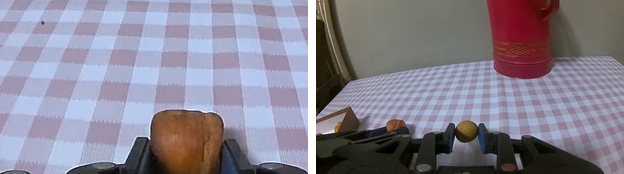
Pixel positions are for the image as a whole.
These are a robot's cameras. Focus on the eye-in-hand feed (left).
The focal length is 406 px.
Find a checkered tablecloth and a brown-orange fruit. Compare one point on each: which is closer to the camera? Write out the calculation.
Checkered tablecloth: pixel (187, 13), depth ≈ 27.0 cm
Brown-orange fruit: pixel (186, 154), depth ≈ 13.7 cm
Depths: 13.7 < 27.0
Closer to the camera: brown-orange fruit
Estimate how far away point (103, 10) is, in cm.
27.3
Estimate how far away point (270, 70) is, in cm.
22.1
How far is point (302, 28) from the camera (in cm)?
25.7
